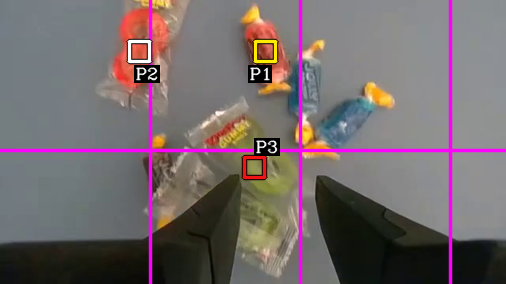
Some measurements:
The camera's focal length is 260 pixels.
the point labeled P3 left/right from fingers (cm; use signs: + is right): -1
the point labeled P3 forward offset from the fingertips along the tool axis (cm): 3
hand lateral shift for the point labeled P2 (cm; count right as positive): -8
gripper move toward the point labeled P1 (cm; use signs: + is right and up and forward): (-1, 5, 5)
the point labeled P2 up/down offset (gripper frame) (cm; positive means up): 5
